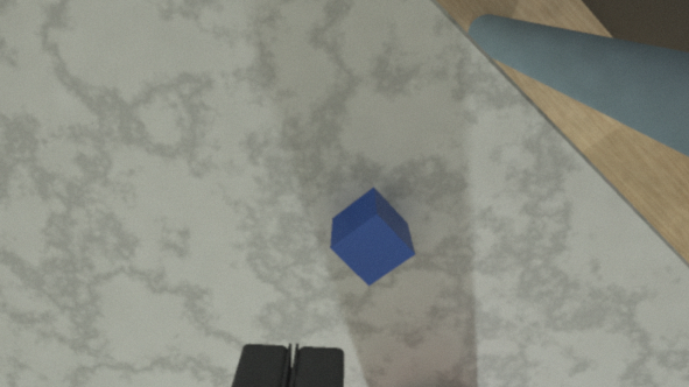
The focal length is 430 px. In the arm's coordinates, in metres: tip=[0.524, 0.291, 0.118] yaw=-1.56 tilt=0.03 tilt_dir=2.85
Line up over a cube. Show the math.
Cube: at (371, 237)
Spot straight below the gripper: (321, 184)
Error right in the image ≈ 0.026 m
Error up in the image ≈ -0.012 m
Image right, in the arm's axes = (cos(yaw), sin(yaw)) = (cos(-1.56), sin(-1.56)) = (0.011, -1.000)
Image up, in the arm's axes = (-sin(yaw), cos(yaw)) = (1.000, 0.011)
Move = error right * image right + error up * image up = 0.026 * (0.011, -1.000) + (-0.012) * (1.000, 0.011) = (-0.012, -0.026) m
Goal = tip + move = (0.524, 0.291) + (-0.012, -0.026) = (0.512, 0.265) m
Distance to move = sqrt((-0.012)^2 + (-0.026)^2) = 0.029 m
Lined up to begin with (within 0.02 m)? 0.029 >= 0.02, so no
